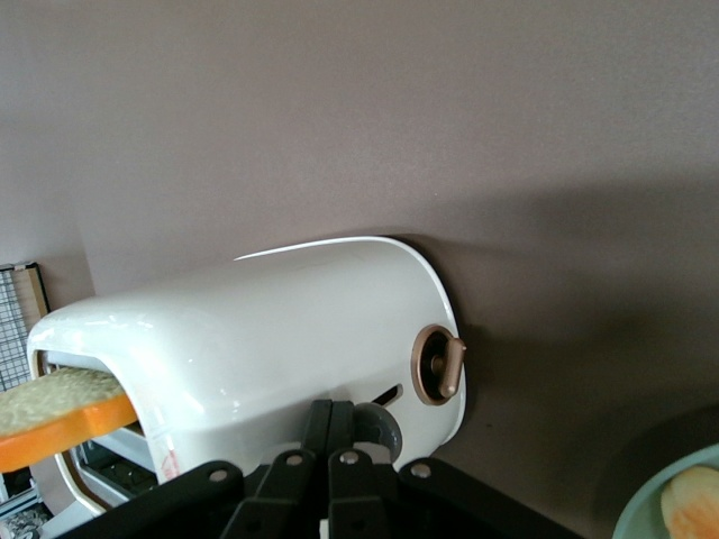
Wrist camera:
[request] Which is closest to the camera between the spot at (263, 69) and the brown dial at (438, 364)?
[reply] The brown dial at (438, 364).
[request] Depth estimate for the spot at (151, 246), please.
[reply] Approximately 48.3 cm.
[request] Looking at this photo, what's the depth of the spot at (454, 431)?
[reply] Approximately 24.8 cm.
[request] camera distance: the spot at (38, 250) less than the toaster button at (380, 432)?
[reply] No.
